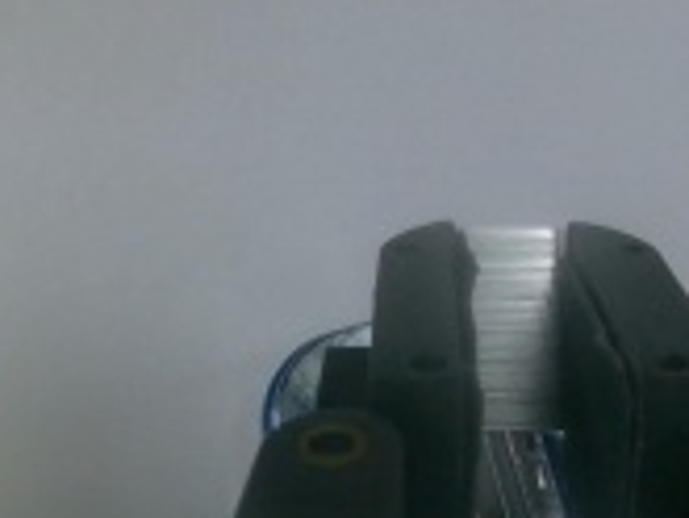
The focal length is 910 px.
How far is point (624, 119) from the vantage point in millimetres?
185

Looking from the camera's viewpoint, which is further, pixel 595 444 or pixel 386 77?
pixel 386 77

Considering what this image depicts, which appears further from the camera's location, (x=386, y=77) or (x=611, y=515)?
(x=386, y=77)

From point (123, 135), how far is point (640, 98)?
0.357 feet

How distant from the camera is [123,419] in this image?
0.547 feet

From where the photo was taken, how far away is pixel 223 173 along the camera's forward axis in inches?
7.35

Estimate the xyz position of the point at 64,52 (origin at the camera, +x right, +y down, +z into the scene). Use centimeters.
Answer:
(-6.0, -4.5, 20.3)

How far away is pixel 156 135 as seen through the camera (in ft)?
0.629

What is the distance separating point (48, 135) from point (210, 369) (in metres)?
0.064

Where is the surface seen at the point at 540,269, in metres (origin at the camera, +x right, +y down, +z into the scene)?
(0.021, 0.001, 0.097)

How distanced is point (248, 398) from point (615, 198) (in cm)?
8.1

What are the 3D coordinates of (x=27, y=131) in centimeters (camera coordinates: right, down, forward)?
(-6.5, -2.7, 19.4)

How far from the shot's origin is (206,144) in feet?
0.623

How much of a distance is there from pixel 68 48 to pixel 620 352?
6.35 inches

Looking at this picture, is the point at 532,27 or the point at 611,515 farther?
the point at 532,27

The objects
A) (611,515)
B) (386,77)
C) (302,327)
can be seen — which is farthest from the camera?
(386,77)

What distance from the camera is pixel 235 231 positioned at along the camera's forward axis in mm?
181

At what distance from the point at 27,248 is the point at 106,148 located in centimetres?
2.6

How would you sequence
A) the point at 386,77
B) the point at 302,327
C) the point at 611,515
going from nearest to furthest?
the point at 611,515 < the point at 302,327 < the point at 386,77

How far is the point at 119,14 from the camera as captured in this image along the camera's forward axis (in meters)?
0.206

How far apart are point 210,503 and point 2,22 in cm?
11.8

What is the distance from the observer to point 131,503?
0.160 m

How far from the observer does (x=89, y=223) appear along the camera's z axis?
0.604ft
